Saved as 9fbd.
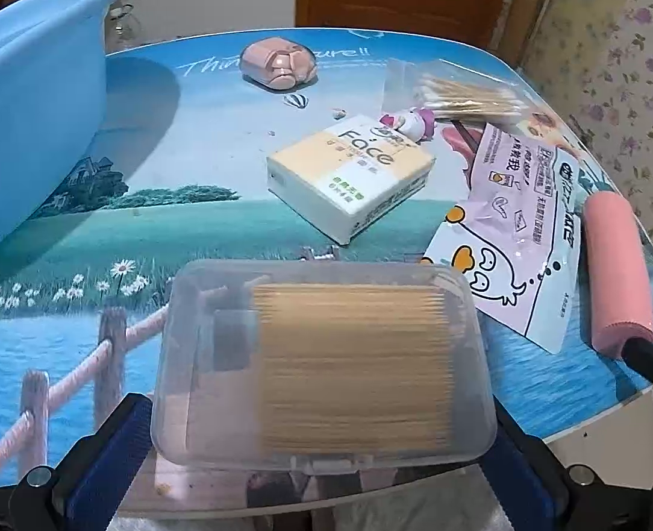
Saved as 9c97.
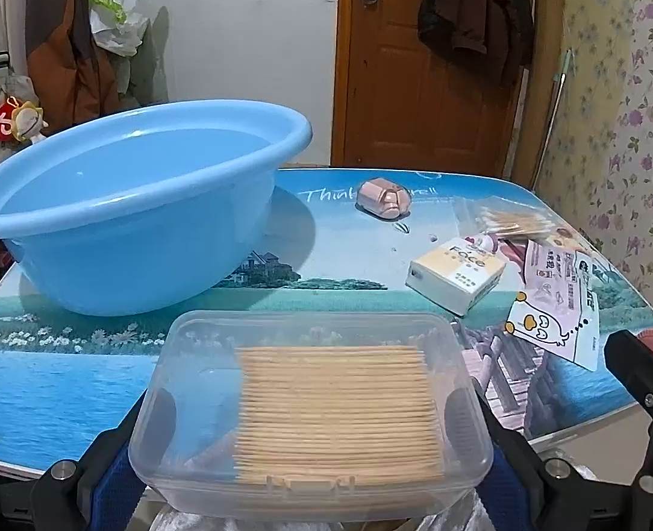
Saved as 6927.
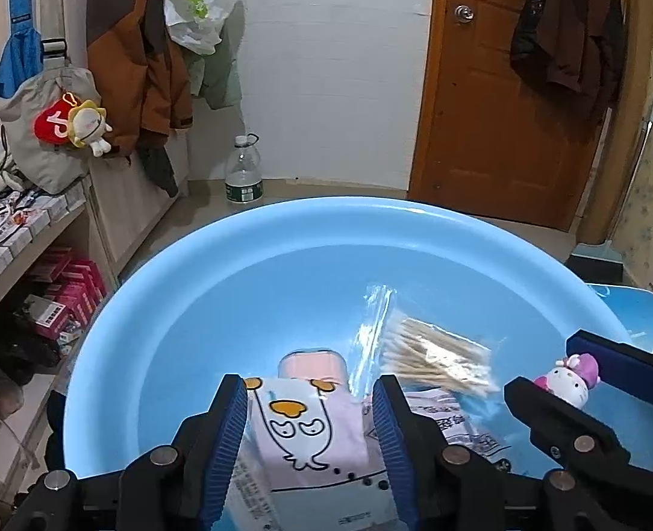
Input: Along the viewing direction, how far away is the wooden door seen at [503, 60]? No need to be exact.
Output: About 1.16 metres.
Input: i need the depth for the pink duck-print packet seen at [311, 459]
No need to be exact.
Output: About 0.11 metres.
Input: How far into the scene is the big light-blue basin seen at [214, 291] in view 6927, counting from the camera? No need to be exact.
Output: About 0.19 metres.
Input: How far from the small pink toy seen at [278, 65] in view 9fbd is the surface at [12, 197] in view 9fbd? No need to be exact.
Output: About 0.16 metres.
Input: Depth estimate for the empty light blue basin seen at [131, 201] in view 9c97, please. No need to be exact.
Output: About 0.12 metres.
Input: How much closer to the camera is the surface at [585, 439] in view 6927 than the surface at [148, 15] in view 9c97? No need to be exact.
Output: 0.79 metres.
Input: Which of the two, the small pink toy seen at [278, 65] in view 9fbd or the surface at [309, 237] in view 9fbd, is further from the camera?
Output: The small pink toy seen at [278, 65] in view 9fbd.
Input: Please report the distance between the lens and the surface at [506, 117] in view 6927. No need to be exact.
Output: About 1.30 metres.
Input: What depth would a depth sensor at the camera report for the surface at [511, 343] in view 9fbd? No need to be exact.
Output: About 0.12 metres.
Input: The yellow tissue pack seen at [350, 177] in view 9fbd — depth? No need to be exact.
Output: About 0.13 metres.
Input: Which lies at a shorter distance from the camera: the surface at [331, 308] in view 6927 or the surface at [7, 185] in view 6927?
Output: The surface at [331, 308] in view 6927.
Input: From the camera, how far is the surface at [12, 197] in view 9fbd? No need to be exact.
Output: About 0.12 metres.
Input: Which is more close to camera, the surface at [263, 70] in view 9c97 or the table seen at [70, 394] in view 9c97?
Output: The table seen at [70, 394] in view 9c97.
